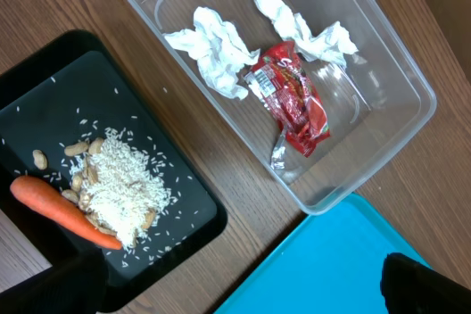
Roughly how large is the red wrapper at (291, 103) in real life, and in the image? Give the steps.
True span ≈ 12.7 cm
Edge pixels: (266, 52), (313, 148)
Span in pixels = √((313 − 266)² + (148 − 52)²) = 107 px
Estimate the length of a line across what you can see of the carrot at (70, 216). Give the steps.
True span ≈ 13.2 cm
Edge pixels: (15, 180), (118, 248)
Span in pixels = √((118 − 15)² + (248 − 180)²) = 123 px
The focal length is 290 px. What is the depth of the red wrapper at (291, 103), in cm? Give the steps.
Distance from the camera = focal length × true span ÷ span in pixels = 290 × 12.7 ÷ 107 = 34.4 cm
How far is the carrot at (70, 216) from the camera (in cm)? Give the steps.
Distance from the camera = focal length × true span ÷ span in pixels = 290 × 13.2 ÷ 123 = 31.1 cm
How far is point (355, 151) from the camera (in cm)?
39.7
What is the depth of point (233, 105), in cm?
36.4
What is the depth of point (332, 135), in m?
0.389
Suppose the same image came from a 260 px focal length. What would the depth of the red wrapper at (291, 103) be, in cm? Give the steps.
Distance from the camera = focal length × true span ÷ span in pixels = 260 × 12.7 ÷ 107 = 30.9 cm
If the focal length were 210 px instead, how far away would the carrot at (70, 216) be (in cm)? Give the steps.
Distance from the camera = focal length × true span ÷ span in pixels = 210 × 13.2 ÷ 123 = 22.5 cm
